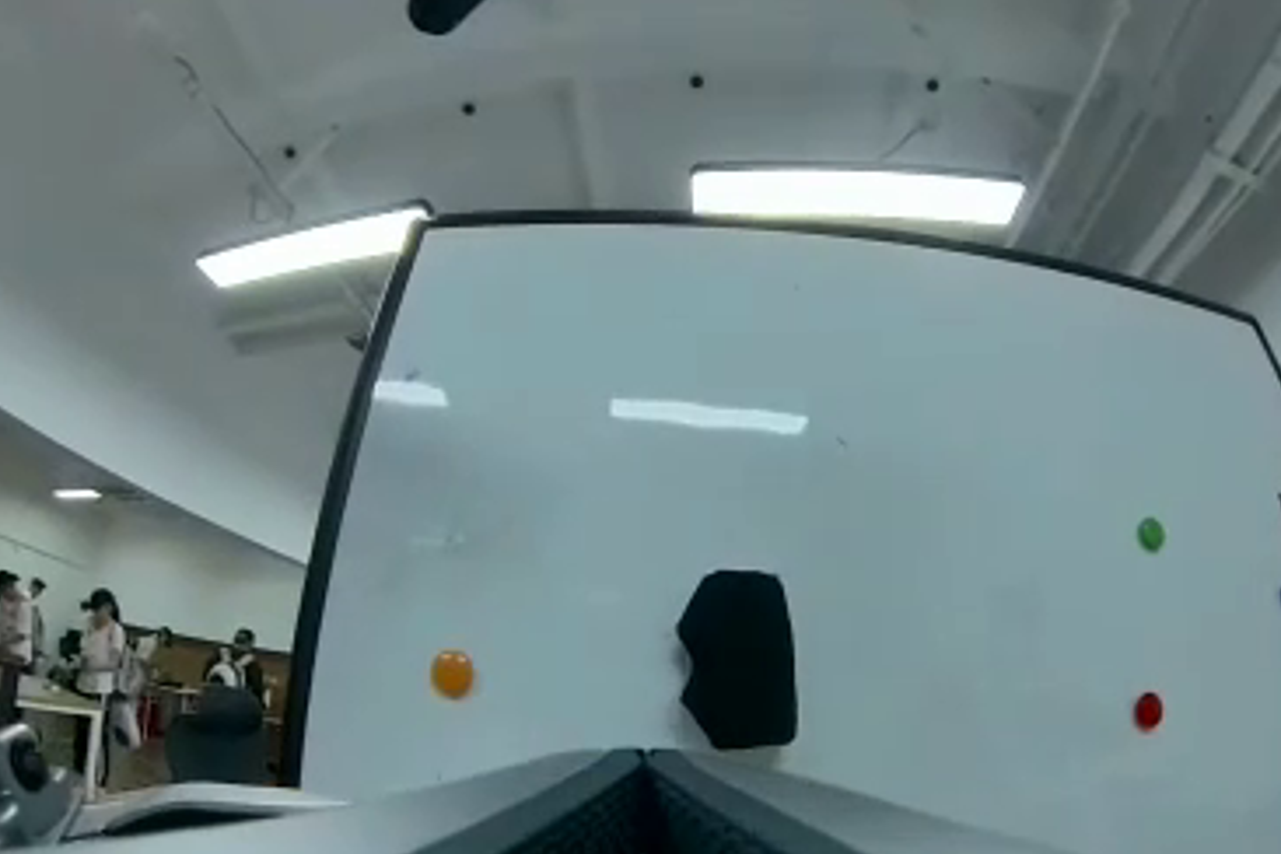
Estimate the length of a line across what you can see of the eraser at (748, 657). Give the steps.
Real span ≈ 6.4 cm
Edge pixels: (690, 663), (791, 654)
Span in the image = √((791 - 690)² + (663 - 654)²) = 101 px
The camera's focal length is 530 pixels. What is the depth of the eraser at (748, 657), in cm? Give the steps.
Distance from the camera = focal length × real span / span in the image = 530 × 6.4 / 101 = 33.6 cm
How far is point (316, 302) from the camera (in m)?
3.309
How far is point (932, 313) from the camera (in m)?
0.479
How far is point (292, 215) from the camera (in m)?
2.086
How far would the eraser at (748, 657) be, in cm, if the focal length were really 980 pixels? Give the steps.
Distance from the camera = focal length × real span / span in the image = 980 × 6.4 / 101 = 62.1 cm
